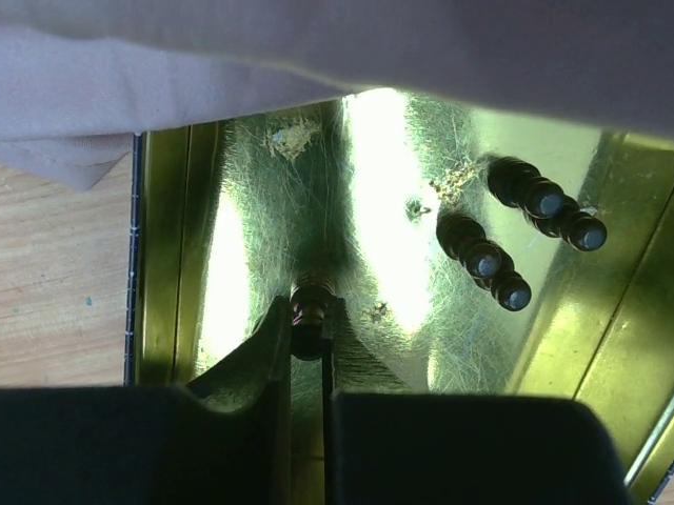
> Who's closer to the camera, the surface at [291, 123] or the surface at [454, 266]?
surface at [291, 123]
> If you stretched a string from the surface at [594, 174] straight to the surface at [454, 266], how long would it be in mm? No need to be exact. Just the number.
58
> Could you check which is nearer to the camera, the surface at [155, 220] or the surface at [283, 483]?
surface at [283, 483]
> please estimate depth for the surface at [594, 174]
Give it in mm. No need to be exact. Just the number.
160
